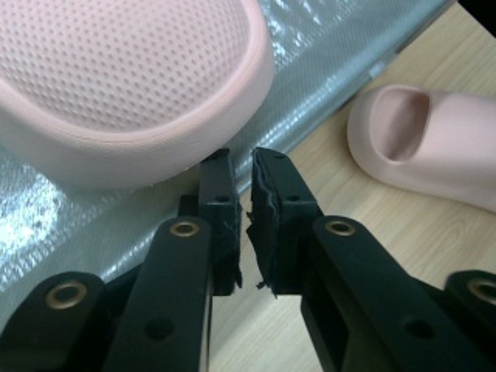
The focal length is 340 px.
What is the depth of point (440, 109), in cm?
29.4
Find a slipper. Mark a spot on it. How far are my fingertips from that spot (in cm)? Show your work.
Where the fingertips would meet: pixel (249, 205), depth: about 11.2 cm
Slipper: pixel (444, 143), depth: about 28.1 cm
Ahead = object depth - fingertip depth = 28.1 - 11.2 = 16.9 cm
Right of the fingertips: about 18.1 cm
Down from the fingertips: about -4.2 cm
Distance = sqrt(ahead^2 + right^2 + down^2) = sqrt(16.9^2 + 18.1^2 + (-4.2)^2) = 25.1 cm
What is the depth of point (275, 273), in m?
0.087
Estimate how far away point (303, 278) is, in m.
0.085
